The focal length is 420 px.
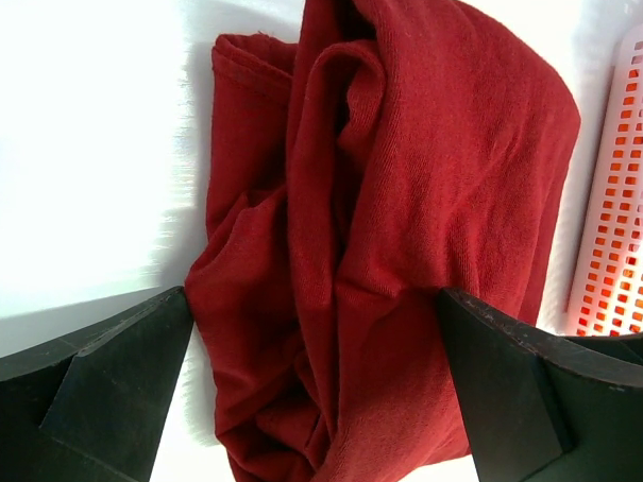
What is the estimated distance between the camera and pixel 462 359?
0.122 metres

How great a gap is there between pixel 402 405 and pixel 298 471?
0.062 metres

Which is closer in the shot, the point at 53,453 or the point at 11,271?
the point at 53,453

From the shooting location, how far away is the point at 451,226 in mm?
131

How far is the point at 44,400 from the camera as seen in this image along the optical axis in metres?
0.074

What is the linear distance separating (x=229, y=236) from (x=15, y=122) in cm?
6.3

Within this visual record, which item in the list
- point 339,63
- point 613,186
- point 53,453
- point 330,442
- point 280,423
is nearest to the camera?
point 53,453

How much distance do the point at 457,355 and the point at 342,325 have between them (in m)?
0.038

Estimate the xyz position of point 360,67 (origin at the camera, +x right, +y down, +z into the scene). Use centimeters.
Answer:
(1.0, -4.5, 10.9)

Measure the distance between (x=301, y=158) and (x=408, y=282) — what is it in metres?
0.049

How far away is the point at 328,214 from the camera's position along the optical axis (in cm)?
12.0

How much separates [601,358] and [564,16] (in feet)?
0.936

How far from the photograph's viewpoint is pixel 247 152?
13.7 centimetres

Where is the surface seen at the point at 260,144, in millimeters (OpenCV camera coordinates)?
(-20, -31, 136)

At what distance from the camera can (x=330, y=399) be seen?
129 millimetres

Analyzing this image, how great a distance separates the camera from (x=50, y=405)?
0.248 feet

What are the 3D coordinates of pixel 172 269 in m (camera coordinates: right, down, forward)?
(-0.052, 0.010, 0.145)

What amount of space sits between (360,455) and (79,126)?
0.422 feet

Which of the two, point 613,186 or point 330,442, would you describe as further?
point 613,186

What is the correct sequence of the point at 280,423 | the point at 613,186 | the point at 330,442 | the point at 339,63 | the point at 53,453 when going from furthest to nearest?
the point at 613,186 > the point at 280,423 > the point at 330,442 > the point at 339,63 > the point at 53,453

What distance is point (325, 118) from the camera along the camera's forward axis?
115 mm

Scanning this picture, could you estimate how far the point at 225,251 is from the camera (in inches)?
5.06

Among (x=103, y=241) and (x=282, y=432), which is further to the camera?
(x=282, y=432)
